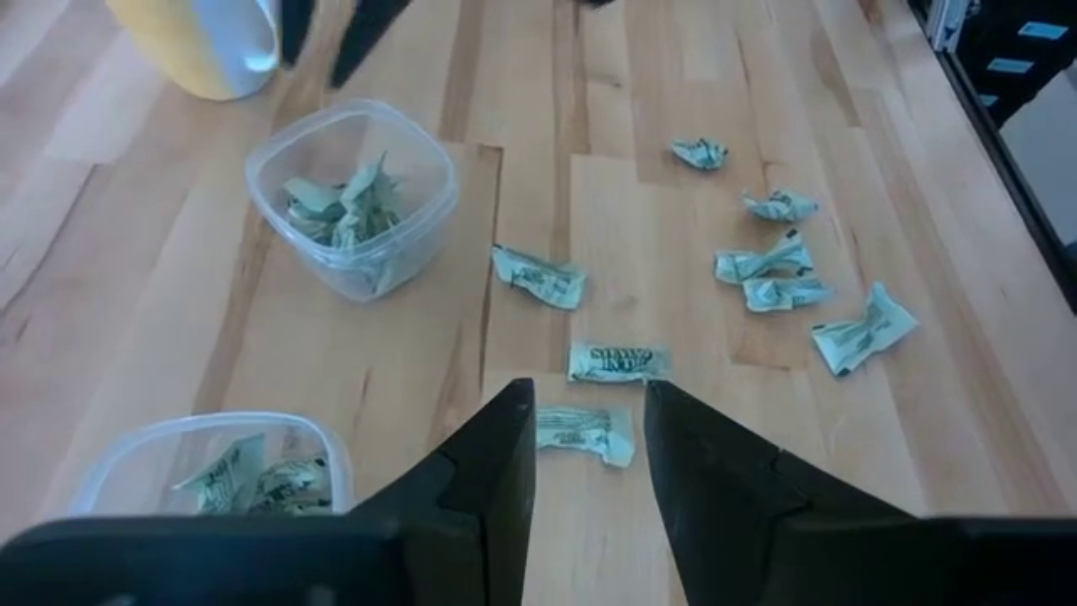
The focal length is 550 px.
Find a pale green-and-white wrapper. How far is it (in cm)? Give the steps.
Position in the image: (556, 283)
Edge pixels: (495, 267), (583, 291)
Size in pixels = √((583 − 495)² + (291 − 267)²) = 91 px
Real size ≈ 4.9 cm
Depth = focal length × real size / size in pixels = 550 × 4.9 / 91 = 29.6 cm
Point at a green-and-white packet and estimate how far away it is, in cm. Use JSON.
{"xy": [847, 339], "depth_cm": 29.7}
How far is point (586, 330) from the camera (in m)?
0.291
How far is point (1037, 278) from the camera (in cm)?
34.7
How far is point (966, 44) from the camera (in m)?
0.566
